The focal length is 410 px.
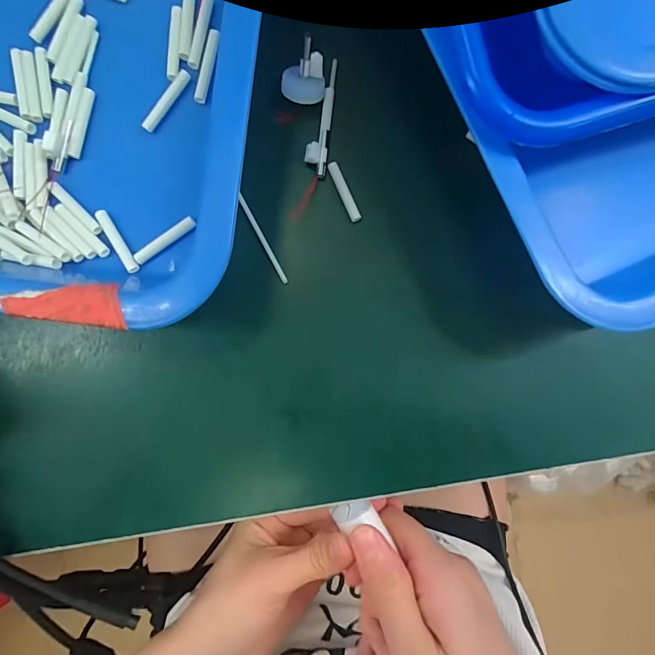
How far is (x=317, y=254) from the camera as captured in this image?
0.207 m

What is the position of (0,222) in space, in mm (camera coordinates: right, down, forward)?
(-147, -47, 183)

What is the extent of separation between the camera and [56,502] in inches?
7.87

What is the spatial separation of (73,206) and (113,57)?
0.069 meters

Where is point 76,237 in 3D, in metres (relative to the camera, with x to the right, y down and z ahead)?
(-0.110, -0.039, 0.179)

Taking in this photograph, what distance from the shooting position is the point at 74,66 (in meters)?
0.182

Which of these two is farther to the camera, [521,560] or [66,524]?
[521,560]

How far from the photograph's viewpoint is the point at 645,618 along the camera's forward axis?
930 mm

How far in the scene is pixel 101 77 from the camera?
18.2 cm

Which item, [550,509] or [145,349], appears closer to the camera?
[145,349]

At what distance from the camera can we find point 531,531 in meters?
0.882

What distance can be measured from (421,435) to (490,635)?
0.086 metres

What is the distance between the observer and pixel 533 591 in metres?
0.877

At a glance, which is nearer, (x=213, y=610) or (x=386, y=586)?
(x=386, y=586)

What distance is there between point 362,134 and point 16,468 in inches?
9.38

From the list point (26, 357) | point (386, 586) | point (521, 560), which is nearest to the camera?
point (386, 586)

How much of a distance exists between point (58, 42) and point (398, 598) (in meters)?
0.289

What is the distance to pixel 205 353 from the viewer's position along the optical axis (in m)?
0.210

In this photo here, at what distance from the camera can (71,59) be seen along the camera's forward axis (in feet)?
0.597

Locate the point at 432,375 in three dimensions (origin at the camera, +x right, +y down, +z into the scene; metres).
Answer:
(0.054, 0.025, 0.207)

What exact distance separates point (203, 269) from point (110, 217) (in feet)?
0.213

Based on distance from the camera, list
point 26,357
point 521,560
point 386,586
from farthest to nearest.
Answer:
point 521,560
point 26,357
point 386,586

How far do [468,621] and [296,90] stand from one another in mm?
251
